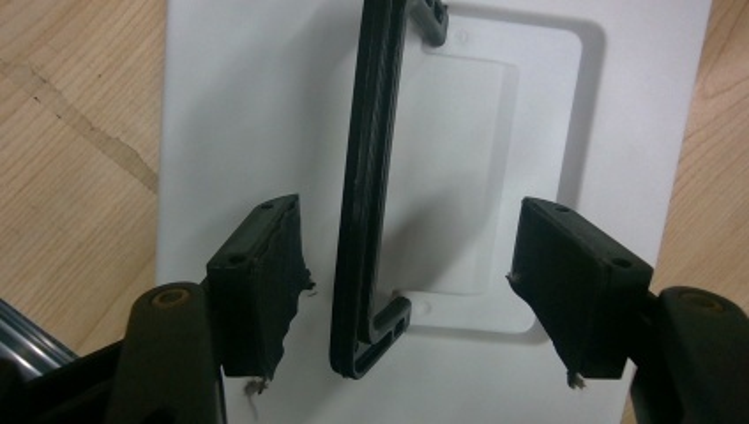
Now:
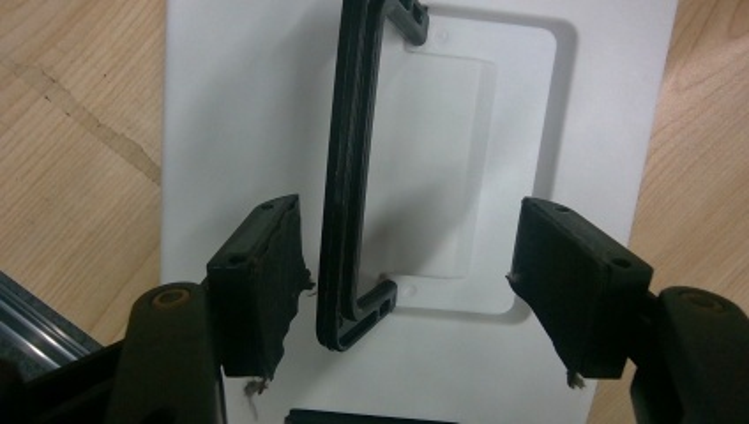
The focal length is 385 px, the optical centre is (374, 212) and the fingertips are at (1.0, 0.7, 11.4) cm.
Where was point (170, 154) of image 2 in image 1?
[168, 158]
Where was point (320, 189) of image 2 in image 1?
[336, 200]
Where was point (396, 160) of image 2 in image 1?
[413, 168]
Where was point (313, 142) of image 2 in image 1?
[323, 148]
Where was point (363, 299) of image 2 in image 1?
[378, 319]
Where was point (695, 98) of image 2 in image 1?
[721, 106]
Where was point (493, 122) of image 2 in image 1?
[515, 128]
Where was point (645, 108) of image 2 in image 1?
[676, 113]
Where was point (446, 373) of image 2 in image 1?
[461, 397]
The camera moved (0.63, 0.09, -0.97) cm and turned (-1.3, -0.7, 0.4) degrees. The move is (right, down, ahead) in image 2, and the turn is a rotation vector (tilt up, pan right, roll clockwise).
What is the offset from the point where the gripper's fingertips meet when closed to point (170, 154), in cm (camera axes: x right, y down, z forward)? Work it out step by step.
In image 1: (168, 158)
Lens distortion: small
Corrected for the turn = (168, 158) rotated by (1.3, 0.7, -0.4) degrees = (173, 151)
Parallax in x = 173 − 170 = 3 px, too small to triangulate
Depth by eye ≈ 14.3 cm
Right of the camera = (x − centre x) × depth / focal length = (170 − 374) × 14.3 / 385 = -7.6 cm
Down from the camera = (y − centre y) × depth / focal length = (154 − 212) × 14.3 / 385 = -2.2 cm
From the fingertips = (right, down, depth) − fingertips = (-7.6, -2.2, 14.3) − (1.0, 0.7, 11.4) = (-8.6, -2.9, 2.9) cm
Between the fingers? no
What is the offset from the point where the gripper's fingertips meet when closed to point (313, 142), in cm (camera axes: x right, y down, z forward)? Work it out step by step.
In image 1: (323, 148)
Lens distortion: small
Corrected for the turn = (323, 148) rotated by (1.3, 0.7, -0.4) degrees = (327, 139)
Parallax in x = 327 − 313 = 14 px
Pixels from centre = 327 − 374 = -47 px
Depth = (focal length × move right − pixels from centre × move ahead) / parallax = (385 × 0.63 − (-47) × (-0.97)) / 14 = (242.55 − 45.59) / 14 = 196.96 / 14 = 14.1 cm
Right of the camera = (x − centre x) × depth / focal length = (313 − 374) × 14.1 / 385 = -2.2 cm
Down from the camera = (y − centre y) × depth / focal length = (142 − 212) × 14.1 / 385 = -2.6 cm
From the fingertips = (right, down, depth) − fingertips = (-2.2, -2.6, 14.1) − (1.0, 0.7, 11.4) = (-3.2, -3.3, 2.7) cm
Between the fingers? no
